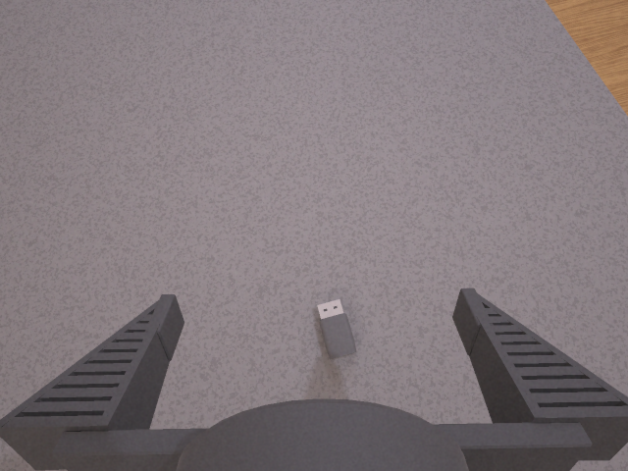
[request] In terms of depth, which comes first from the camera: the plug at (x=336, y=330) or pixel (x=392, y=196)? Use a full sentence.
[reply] From the camera's viewpoint, the closer of the plug at (x=336, y=330) and pixel (x=392, y=196) is the plug at (x=336, y=330).
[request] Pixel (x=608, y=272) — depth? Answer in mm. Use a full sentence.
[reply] Relative to the camera, pixel (x=608, y=272) sits at a depth of 228 mm.
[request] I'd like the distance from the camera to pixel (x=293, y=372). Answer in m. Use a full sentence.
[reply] From where the picture was taken, pixel (x=293, y=372) is about 0.214 m away.
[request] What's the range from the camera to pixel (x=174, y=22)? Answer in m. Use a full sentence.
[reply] Pixel (x=174, y=22) lies at roughly 0.314 m from the camera.
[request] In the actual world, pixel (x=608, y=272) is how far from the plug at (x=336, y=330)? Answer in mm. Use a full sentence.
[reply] Between pixel (x=608, y=272) and the plug at (x=336, y=330), the distance is 173 mm.
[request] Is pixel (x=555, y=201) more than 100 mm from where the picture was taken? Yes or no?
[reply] yes
